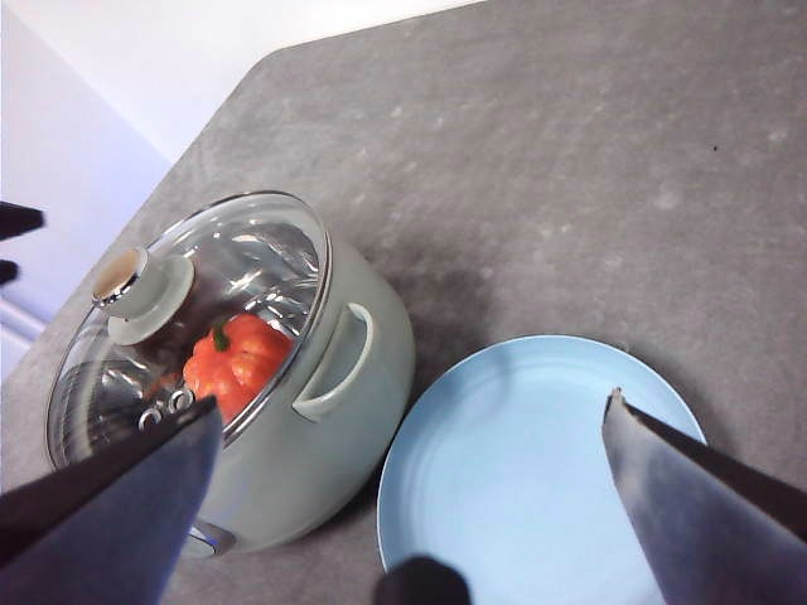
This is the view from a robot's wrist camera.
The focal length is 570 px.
Query: To crop the orange pumpkin @ (233, 362) out of the photo while keeping the lid @ (245, 261), which edge should you trim from: top or bottom?
Options: top | bottom
Result: bottom
Query: If this picture were rotated 90 degrees clockwise, which of the orange pumpkin @ (233, 362) or the lid @ (245, 261) would be further left?
Options: the orange pumpkin | the lid
Result: the orange pumpkin
Query: If the gripper swept sideways toward the lid @ (245, 261), which of its sides, right or left, would the gripper reach first, as seen from the camera?
Options: right | left
Result: right
